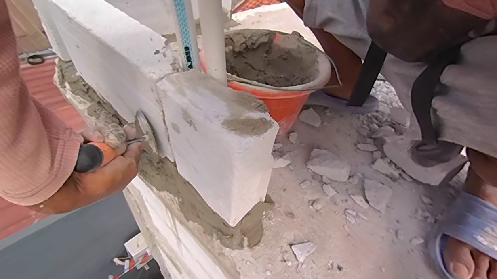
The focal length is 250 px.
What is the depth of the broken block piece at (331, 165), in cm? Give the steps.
Edges: (309, 156), (349, 173)
Actual size ≈ 8.2 cm
Apparent size = √((349 − 309)² + (173 − 156)²) = 43 px
Depth = focal length × actual size ÷ apparent size = 250 × 8.2 ÷ 43 = 47.7 cm
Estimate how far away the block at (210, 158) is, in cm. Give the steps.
Edges: (226, 86), (226, 222)
Actual size ≈ 18.7 cm
Apparent size = 222 − 86 = 136 px
Depth = focal length × actual size ÷ apparent size = 250 × 18.7 ÷ 136 = 34.4 cm
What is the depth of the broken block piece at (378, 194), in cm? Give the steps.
Edges: (363, 182), (391, 196)
Actual size ≈ 5.6 cm
Apparent size = √((391 − 363)² + (196 − 182)²) = 31 px
Depth = focal length × actual size ÷ apparent size = 250 × 5.6 ÷ 31 = 45.2 cm
